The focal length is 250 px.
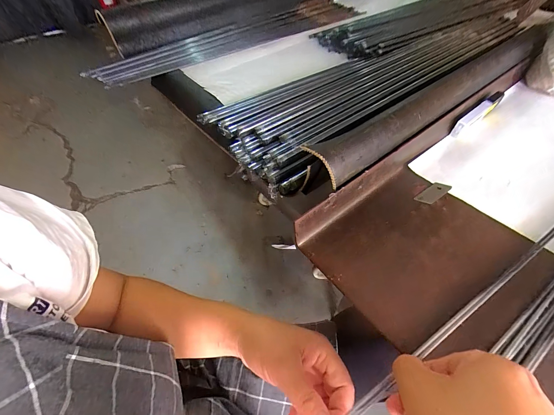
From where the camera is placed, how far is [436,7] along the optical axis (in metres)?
0.597

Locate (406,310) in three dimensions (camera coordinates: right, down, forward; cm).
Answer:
(11.5, 9.1, 22.5)

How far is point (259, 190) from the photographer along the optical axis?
3.891ft

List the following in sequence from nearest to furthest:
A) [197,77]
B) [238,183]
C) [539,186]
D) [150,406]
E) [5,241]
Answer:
[5,241], [150,406], [539,186], [197,77], [238,183]

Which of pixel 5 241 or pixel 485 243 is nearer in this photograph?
pixel 5 241

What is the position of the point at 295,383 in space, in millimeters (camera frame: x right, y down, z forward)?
(16, 145, 209)

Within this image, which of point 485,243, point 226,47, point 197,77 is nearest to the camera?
point 485,243

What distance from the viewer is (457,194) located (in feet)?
0.989

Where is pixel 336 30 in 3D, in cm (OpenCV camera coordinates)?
(13.8, -40.9, 58.5)

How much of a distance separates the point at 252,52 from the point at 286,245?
796mm

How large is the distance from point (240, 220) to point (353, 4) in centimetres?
101.9

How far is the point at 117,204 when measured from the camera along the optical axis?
145.0 cm

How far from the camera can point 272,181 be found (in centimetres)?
33.7

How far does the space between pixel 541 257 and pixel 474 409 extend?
20.6cm

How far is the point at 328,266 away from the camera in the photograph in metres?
0.254

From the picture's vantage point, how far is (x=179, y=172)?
5.150 ft

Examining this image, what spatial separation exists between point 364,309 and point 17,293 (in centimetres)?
26.1

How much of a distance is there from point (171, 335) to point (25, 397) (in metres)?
0.151

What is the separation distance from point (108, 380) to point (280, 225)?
1123mm

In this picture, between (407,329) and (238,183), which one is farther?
(238,183)

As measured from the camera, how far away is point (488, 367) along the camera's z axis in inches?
5.48

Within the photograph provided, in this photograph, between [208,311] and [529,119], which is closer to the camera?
[208,311]

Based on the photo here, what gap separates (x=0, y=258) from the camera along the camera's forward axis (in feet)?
0.542
